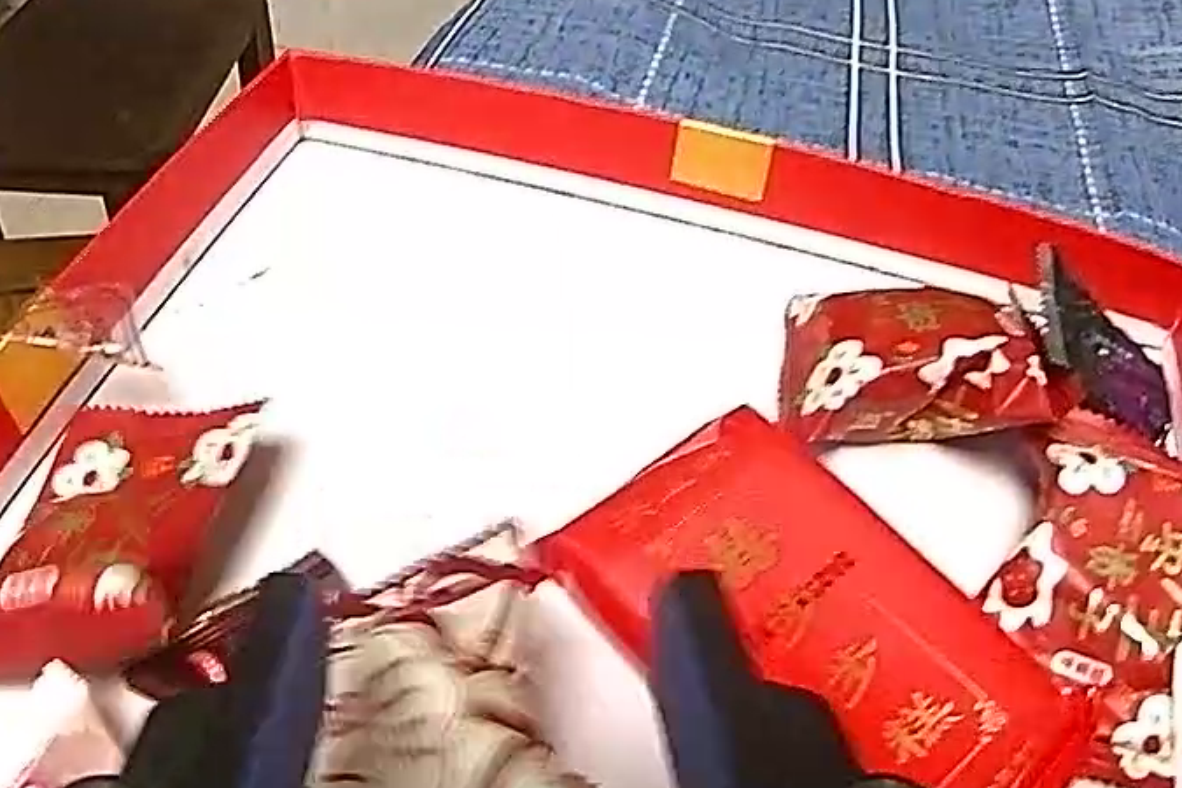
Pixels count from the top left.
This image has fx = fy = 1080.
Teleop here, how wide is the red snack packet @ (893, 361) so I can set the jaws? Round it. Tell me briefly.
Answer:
A gripper closing on the red snack packet @ (893, 361) needs an opening of about 3cm.
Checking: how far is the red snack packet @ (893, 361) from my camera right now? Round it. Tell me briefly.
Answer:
The z-distance from the camera to the red snack packet @ (893, 361) is 20cm.
